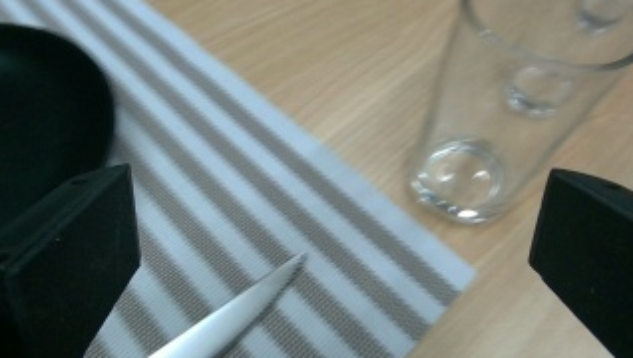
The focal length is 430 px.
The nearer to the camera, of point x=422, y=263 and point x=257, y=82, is point x=422, y=263.
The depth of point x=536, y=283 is 0.22 m.
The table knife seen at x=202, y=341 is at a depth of 0.19 m.
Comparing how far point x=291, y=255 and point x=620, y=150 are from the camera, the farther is point x=620, y=150.
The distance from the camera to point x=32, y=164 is 0.23 m.
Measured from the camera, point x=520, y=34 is 0.19 m away.
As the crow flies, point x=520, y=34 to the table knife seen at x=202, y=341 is 0.19 m.
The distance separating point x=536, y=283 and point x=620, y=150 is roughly 0.11 m.
